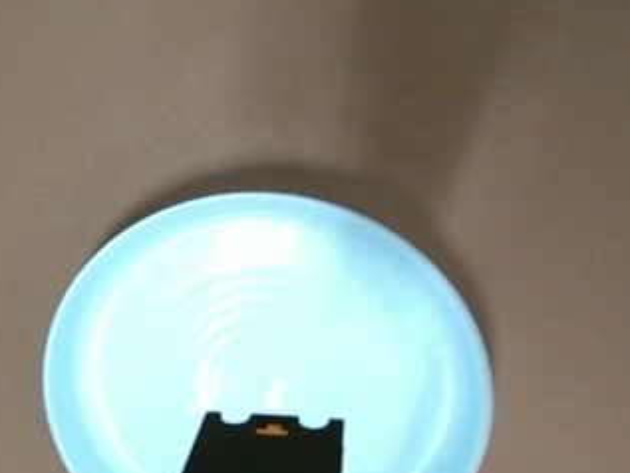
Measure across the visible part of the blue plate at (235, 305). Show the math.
Real size ≈ 18.2 cm
Opposite edges: (46, 358), (491, 386)
Size in the image = √((491 - 46)² + (386 - 358)²) = 446 px
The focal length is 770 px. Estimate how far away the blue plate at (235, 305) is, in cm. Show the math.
Depth = focal length × real size / size in the image = 770 × 18.2 / 446 = 31.4 cm
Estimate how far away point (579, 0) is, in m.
0.27
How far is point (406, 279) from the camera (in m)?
0.30
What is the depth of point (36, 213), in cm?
30.9
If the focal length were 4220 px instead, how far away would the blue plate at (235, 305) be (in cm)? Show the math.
Depth = focal length × real size / size in the image = 4220 × 18.2 / 446 = 172.2 cm
